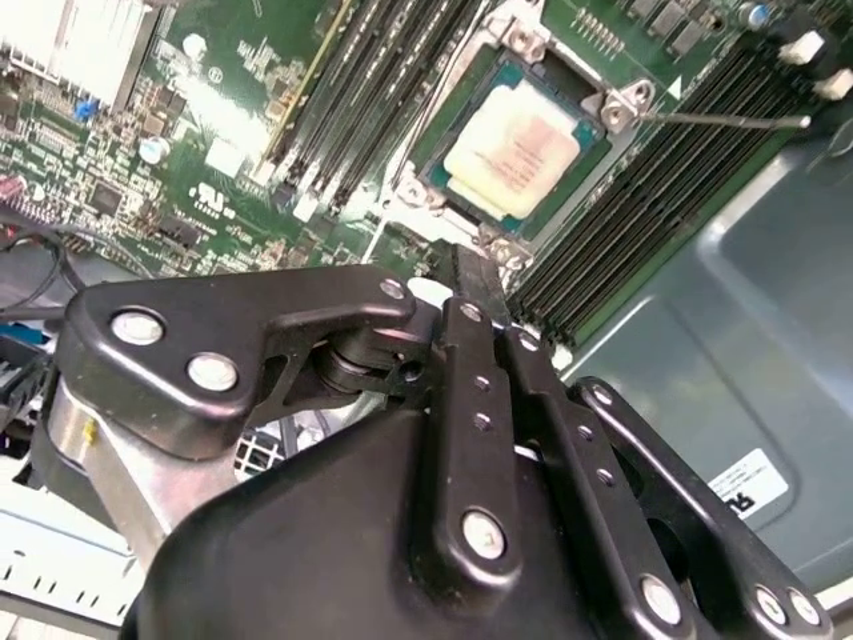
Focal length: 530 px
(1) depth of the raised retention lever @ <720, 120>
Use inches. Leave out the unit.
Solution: 6.4
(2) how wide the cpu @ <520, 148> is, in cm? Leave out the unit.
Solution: 4.3
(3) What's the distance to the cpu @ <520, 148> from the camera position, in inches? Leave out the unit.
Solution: 8.1
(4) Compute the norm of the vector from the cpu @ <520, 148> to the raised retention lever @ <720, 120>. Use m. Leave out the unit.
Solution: 0.070
